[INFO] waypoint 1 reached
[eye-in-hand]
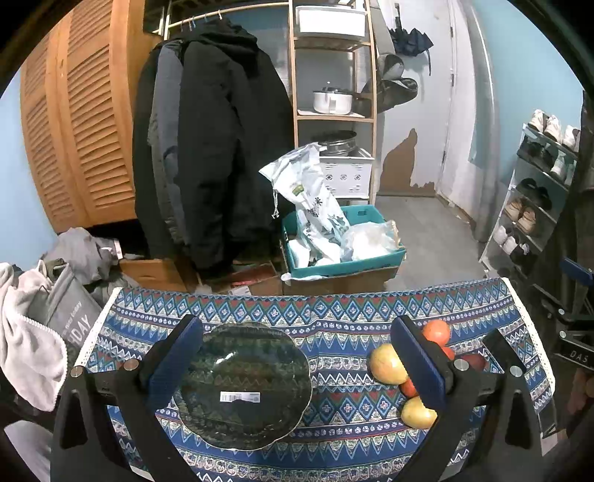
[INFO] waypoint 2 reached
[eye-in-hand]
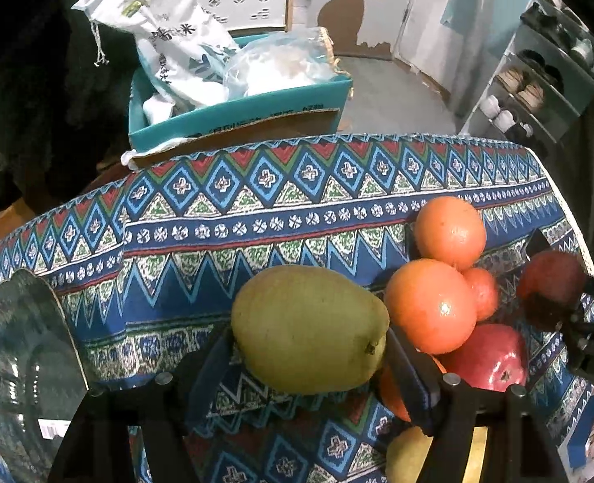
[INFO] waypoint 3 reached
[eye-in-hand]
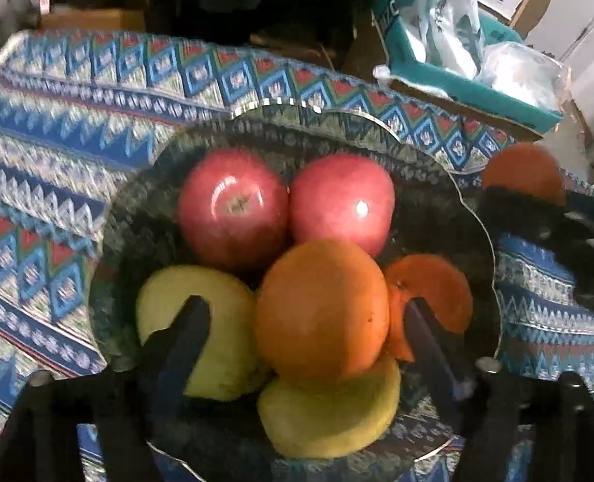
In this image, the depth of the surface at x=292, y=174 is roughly 23.5 cm.
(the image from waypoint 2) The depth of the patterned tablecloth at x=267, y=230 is 19.0 cm.
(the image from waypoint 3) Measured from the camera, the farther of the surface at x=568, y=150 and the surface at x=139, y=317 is the surface at x=568, y=150.
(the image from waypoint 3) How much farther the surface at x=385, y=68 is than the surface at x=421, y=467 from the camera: 21.4 cm.
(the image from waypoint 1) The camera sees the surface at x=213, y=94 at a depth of 46.6 cm.
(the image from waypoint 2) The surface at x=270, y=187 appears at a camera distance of 20.4 cm.
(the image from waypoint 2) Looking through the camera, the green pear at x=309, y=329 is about 8.3 cm away.
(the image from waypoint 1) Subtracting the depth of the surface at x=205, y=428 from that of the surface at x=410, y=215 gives 123.2 cm.
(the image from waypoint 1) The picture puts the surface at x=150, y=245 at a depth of 66.5 cm.
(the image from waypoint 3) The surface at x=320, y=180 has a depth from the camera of 17.1 cm.
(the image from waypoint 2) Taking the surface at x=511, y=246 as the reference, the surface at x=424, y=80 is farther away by 101.6 cm.
